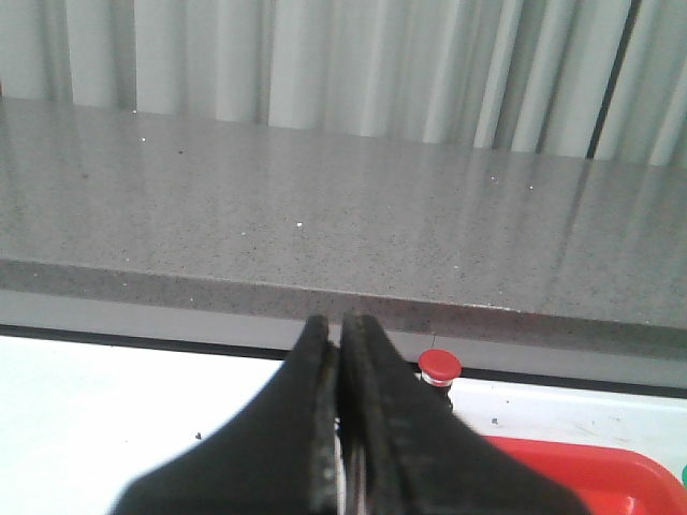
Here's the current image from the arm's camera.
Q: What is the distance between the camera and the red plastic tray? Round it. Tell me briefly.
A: Approximately 45 cm.
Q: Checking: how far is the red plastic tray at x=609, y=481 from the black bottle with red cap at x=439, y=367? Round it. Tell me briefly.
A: Roughly 17 cm in a straight line.
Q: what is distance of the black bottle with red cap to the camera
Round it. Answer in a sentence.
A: The depth is 47 cm.
